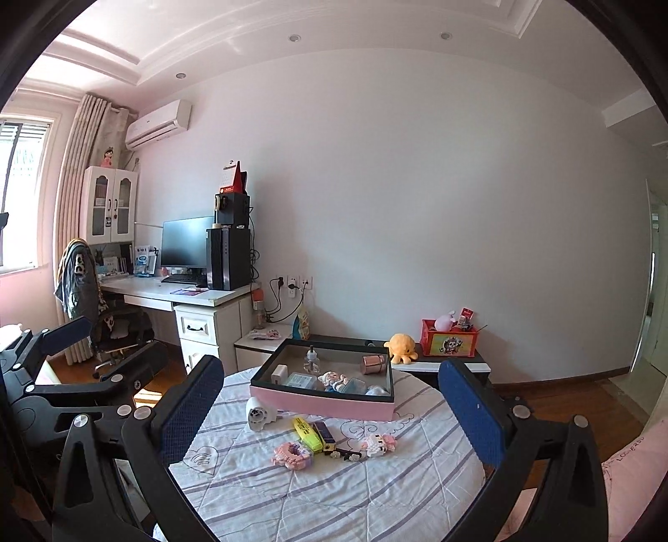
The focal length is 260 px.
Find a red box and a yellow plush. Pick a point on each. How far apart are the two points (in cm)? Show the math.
Red box: pixel (449, 342), depth ≈ 132.8 cm
Yellow plush: pixel (400, 346), depth ≈ 130.5 cm
Gap across the image ≈ 30.7 cm
Depth gap = 132.8 - 130.5 = 2.3 cm
Total distance = √(gap across the image² + depth gap²) = √(30.7² + 2.3²) = 30.8 cm
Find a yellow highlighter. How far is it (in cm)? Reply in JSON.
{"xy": [308, 434], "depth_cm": 36.4}
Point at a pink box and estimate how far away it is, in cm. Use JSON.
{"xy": [322, 402], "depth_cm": 43.8}
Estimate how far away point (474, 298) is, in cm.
146.2
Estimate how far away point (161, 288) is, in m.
1.434
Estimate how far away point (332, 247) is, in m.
1.587
